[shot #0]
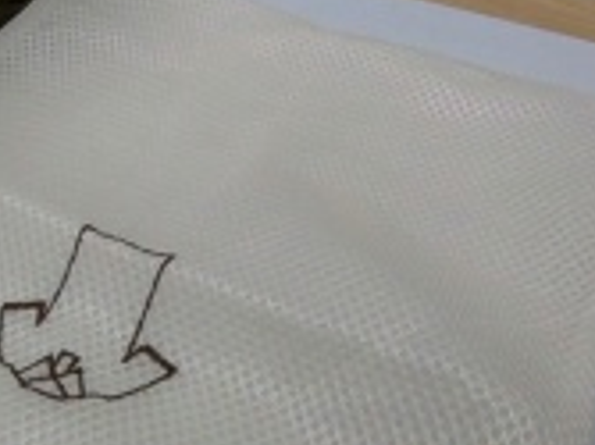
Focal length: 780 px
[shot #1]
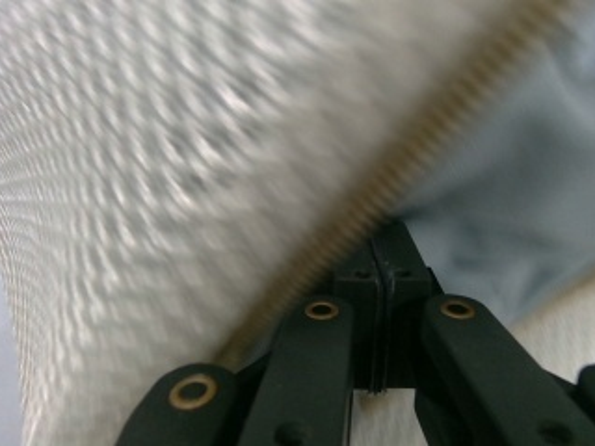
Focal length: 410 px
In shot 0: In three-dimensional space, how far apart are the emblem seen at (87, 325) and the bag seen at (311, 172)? approx. 10.8 centimetres
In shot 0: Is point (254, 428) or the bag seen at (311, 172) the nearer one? point (254, 428)
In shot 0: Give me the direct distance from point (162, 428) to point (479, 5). approx. 32.1 centimetres
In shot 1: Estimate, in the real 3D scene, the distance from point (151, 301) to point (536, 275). approx. 10.1 centimetres
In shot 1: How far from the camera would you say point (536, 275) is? approx. 11.1 centimetres
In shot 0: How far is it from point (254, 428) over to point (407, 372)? approx. 5.0 centimetres
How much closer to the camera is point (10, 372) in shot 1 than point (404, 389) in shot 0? 10.2 centimetres
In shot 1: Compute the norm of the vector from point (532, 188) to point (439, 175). approx. 3.2 centimetres
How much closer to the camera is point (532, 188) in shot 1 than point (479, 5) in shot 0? 32.5 centimetres
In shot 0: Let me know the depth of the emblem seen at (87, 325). approx. 24.0 centimetres
